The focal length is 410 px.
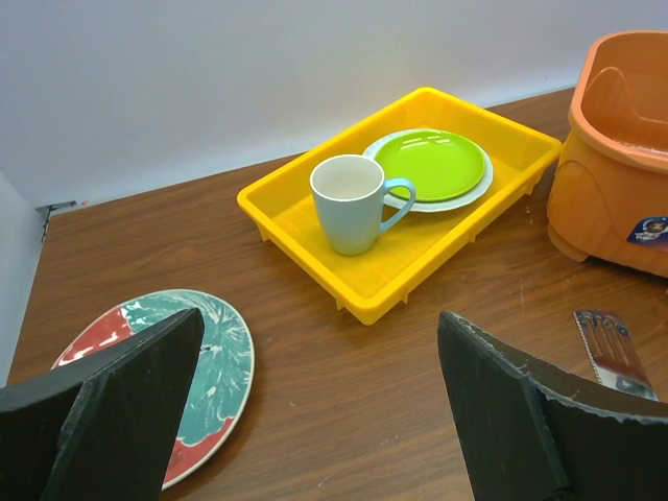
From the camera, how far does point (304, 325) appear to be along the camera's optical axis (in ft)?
1.500

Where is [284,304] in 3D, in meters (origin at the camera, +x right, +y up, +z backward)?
(-0.066, -0.059, -0.478)

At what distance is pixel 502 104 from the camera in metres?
0.717

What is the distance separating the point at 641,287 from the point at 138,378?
1.720ft

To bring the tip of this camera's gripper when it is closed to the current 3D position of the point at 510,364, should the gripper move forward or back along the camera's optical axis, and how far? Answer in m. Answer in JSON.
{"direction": "back", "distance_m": 0.055}

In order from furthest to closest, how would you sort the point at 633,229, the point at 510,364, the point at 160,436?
the point at 633,229 → the point at 160,436 → the point at 510,364

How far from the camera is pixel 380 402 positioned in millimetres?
395

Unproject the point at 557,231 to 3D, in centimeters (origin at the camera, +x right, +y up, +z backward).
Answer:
(25.5, 2.7, -47.4)

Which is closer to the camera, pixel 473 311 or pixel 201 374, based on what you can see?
pixel 201 374

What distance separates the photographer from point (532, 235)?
0.514m

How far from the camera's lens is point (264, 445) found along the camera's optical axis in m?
0.377

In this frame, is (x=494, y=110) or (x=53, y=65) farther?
(x=494, y=110)

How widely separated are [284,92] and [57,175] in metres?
0.371

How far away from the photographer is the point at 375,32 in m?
0.602

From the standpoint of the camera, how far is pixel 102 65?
0.530 m

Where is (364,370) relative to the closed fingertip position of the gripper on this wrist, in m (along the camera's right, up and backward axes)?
(0.033, -0.095, -0.269)

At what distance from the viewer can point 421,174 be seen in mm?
551

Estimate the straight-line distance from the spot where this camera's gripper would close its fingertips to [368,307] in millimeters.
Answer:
252

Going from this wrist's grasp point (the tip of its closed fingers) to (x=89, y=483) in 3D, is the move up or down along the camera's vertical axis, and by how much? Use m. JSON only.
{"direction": "down", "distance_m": 0.022}

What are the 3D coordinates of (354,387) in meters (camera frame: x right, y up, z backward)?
(0.014, -0.134, -0.406)

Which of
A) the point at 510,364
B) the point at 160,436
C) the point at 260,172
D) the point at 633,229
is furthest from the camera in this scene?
the point at 260,172

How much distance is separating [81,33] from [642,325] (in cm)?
73.2

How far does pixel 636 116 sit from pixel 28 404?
701 millimetres

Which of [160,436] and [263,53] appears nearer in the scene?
[160,436]

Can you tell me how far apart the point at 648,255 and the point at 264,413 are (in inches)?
16.65

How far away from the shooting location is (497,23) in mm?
646

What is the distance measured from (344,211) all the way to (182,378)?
1.071ft
